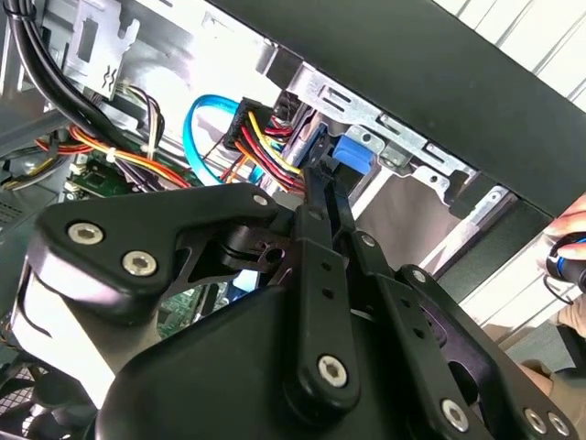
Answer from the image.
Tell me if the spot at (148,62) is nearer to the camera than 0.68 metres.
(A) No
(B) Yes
B

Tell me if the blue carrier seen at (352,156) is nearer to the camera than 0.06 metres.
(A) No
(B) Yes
A

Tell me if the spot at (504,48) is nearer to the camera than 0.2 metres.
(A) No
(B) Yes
A

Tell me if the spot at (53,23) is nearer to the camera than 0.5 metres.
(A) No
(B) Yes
B

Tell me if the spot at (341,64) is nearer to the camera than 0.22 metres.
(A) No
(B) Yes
B

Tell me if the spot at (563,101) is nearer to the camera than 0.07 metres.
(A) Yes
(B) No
B

